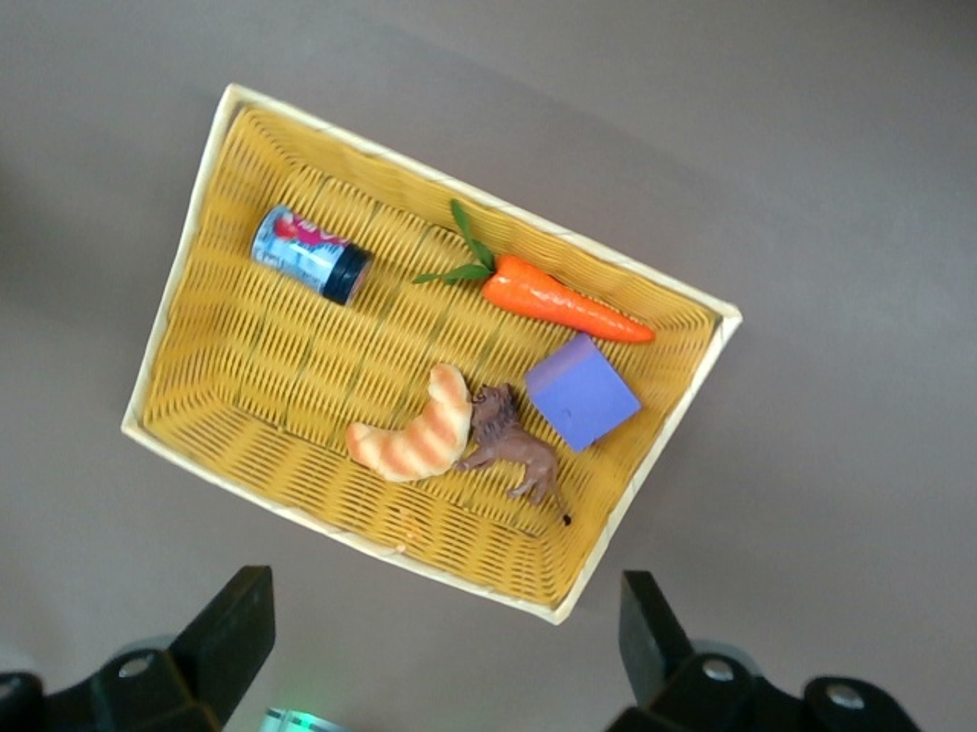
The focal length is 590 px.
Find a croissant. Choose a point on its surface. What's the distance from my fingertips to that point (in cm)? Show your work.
Where the fingertips would meet: at (453, 583), depth: about 16.4 cm
Croissant: at (419, 450), depth: about 47.8 cm
Ahead = object depth - fingertip depth = 47.8 - 16.4 = 31.4 cm
Right of the fingertips: about -4.8 cm
Down from the fingertips: about 0.7 cm
Distance = sqrt(ahead^2 + right^2 + down^2) = sqrt(31.4^2 + (-4.8)^2 + 0.7^2) = 31.8 cm
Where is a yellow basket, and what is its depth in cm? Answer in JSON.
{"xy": [260, 369], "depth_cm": 50.3}
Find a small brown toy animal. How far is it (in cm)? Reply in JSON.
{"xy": [499, 435], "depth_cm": 48.0}
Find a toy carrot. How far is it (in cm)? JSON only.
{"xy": [516, 288], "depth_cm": 44.5}
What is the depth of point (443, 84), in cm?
44.6
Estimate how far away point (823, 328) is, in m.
0.483
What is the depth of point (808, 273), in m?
0.473
